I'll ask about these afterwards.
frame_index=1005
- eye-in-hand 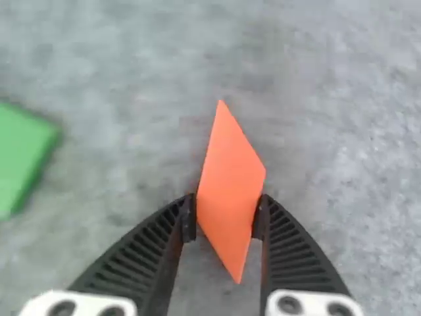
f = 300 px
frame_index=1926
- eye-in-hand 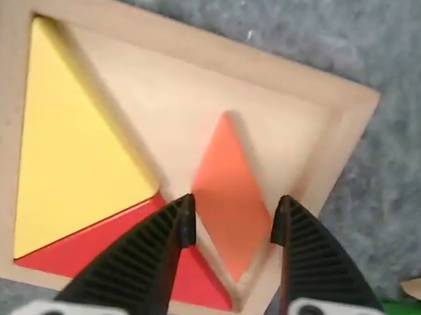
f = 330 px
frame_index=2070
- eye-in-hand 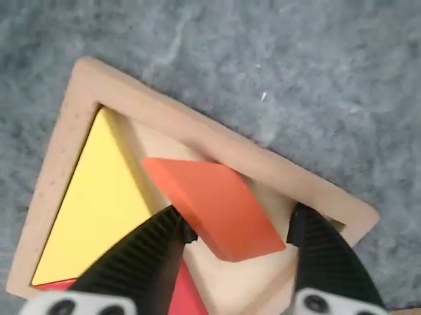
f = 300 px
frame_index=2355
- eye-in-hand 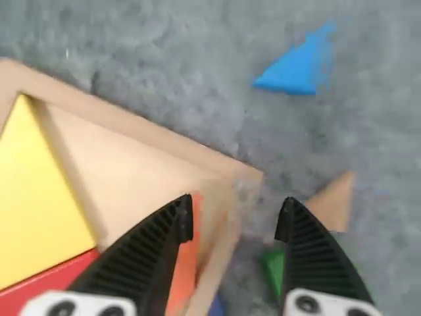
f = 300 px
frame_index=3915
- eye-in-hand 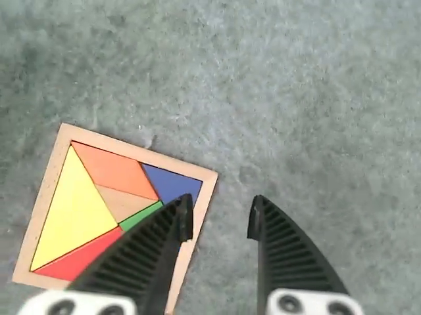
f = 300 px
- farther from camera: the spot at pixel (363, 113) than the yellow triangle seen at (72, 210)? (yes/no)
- yes
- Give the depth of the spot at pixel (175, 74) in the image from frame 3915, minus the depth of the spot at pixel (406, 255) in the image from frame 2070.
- 10 centimetres
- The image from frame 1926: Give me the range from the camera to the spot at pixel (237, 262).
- 16 centimetres
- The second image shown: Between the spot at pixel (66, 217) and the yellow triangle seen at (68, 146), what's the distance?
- 3 centimetres
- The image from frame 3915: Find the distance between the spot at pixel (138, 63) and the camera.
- 25 centimetres
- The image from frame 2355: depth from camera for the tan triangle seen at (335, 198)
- 17 centimetres
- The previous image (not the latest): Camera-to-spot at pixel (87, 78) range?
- 14 centimetres
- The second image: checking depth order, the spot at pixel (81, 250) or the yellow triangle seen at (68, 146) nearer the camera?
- the yellow triangle seen at (68, 146)
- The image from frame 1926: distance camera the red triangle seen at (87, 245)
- 15 centimetres
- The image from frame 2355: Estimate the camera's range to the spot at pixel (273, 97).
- 17 centimetres
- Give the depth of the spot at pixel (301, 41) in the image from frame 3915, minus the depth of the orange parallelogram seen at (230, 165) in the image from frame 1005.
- 13 centimetres
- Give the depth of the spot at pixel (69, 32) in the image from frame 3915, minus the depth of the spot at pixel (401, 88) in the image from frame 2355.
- 5 centimetres
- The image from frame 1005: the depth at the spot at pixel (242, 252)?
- 13 centimetres
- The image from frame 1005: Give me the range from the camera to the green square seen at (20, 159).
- 10 centimetres
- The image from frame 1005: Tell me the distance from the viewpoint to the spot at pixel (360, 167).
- 16 centimetres
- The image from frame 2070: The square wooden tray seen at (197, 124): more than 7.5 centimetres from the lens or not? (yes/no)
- yes
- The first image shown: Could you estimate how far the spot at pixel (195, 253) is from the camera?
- 13 centimetres
